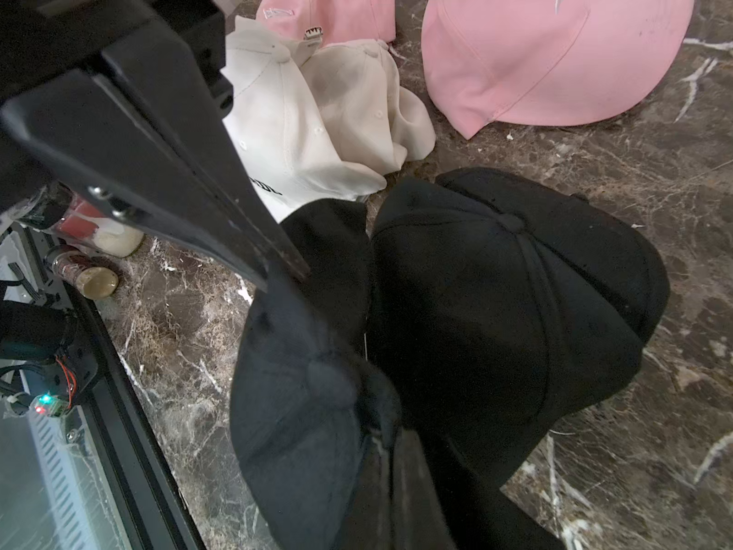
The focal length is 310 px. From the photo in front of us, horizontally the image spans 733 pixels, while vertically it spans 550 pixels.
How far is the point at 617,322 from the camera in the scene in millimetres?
153

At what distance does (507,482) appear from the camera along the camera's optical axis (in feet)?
0.72

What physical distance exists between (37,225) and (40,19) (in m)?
0.42

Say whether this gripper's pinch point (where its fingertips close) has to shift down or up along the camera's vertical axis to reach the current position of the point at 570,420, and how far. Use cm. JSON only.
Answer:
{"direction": "down", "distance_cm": 5.0}

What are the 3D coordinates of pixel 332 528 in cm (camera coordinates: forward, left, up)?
(9.4, 1.0, -7.1)

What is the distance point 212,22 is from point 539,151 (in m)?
0.28

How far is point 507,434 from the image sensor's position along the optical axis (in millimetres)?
201

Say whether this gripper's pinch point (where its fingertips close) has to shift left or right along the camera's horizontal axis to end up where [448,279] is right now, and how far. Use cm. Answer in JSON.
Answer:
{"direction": "right", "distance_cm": 4.0}

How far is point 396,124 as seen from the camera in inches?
11.60

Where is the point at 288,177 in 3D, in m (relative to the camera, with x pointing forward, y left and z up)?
(0.255, 0.062, 0.074)

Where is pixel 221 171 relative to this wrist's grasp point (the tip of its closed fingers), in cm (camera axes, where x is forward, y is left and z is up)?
(0.4, 5.3, 8.0)

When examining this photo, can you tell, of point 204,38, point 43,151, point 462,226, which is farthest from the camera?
point 462,226

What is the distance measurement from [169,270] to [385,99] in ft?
1.11

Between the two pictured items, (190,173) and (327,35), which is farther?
(327,35)

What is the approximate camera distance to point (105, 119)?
82 mm

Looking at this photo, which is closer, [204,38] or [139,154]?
[139,154]

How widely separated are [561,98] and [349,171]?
0.705 ft

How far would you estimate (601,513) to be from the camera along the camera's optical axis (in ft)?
0.64

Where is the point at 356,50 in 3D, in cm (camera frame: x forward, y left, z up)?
(29.6, 0.8, 20.2)

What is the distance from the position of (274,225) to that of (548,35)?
1.003ft

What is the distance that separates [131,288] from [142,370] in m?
0.11

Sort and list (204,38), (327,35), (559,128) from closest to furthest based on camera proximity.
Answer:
(204,38), (559,128), (327,35)

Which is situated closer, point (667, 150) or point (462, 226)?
point (462, 226)

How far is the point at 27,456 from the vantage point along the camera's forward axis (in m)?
0.40

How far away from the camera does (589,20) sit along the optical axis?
26.0 cm

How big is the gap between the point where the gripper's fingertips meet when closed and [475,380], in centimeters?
8.8

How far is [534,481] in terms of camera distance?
8.44 inches
